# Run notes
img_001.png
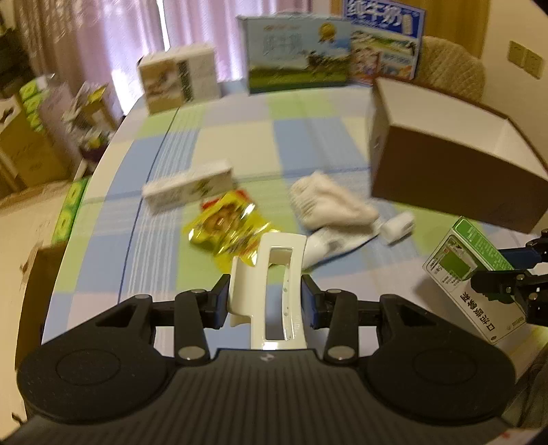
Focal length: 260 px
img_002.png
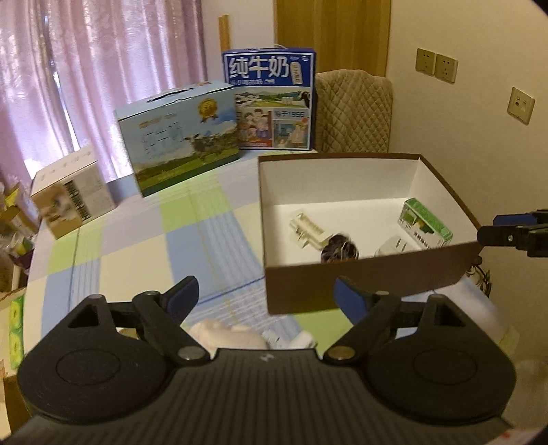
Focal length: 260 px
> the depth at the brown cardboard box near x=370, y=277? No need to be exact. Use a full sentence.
The estimated depth of the brown cardboard box near x=370, y=277 from the camera is 12 in.
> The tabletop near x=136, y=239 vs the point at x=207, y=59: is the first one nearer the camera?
yes
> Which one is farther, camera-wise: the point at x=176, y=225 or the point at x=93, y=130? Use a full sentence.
Of the pair the point at x=176, y=225 and the point at x=93, y=130, the one farther out is the point at x=93, y=130.
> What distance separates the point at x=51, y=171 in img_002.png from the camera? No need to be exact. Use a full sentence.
The depth of the point at x=51, y=171 in img_002.png is 17 in.
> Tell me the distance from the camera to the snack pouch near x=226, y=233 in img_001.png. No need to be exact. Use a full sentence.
From where the picture was taken, the snack pouch near x=226, y=233 in img_001.png is about 11 in away.
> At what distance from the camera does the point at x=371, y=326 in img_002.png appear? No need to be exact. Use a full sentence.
The point at x=371, y=326 in img_002.png sits 3 in from the camera.
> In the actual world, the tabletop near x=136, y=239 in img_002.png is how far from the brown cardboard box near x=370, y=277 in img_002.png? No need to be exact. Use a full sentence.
Measured in 3D, the distance from the tabletop near x=136, y=239 in img_002.png to the brown cardboard box near x=370, y=277 in img_002.png is 17 in.
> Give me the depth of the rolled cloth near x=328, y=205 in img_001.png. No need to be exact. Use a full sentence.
The distance between the lens and the rolled cloth near x=328, y=205 in img_001.png is 11 in.
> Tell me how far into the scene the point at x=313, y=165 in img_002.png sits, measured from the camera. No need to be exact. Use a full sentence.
Measured from the camera, the point at x=313, y=165 in img_002.png is 18 in away.
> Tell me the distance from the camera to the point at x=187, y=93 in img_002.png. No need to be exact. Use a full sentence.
In camera coordinates, the point at x=187, y=93 in img_002.png has a depth of 20 in.
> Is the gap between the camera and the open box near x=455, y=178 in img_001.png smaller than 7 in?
no
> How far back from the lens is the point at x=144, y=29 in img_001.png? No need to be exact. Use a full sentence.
The point at x=144, y=29 in img_001.png sits 41 in from the camera.
